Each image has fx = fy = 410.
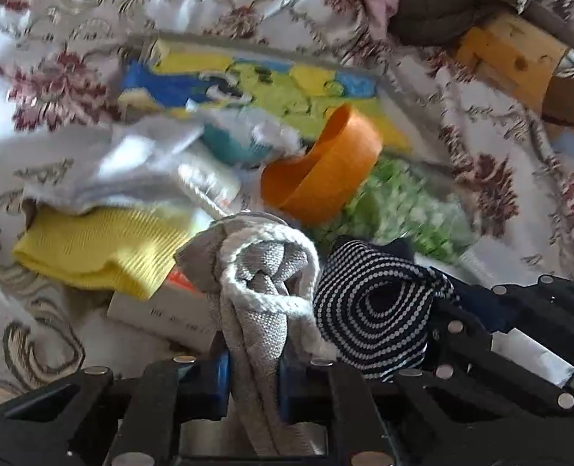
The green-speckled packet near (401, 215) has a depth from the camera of 32.1 centimetres.
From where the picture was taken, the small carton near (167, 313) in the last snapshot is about 20.7 centimetres away.
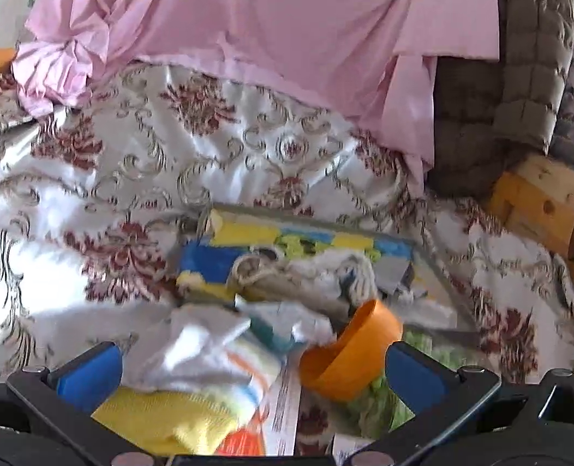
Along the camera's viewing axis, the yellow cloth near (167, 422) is 23.2 centimetres out.
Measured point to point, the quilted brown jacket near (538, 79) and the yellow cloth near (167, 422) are 87.4 centimetres apart.
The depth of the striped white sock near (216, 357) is 27.4 centimetres.
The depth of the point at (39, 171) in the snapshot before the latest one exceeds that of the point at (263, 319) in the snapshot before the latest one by 13.7 centimetres.
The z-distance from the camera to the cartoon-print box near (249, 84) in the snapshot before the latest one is 50.7 centimetres.
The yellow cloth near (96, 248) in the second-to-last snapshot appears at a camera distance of 19.2 centimetres.
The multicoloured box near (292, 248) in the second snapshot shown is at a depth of 60.9 centimetres.
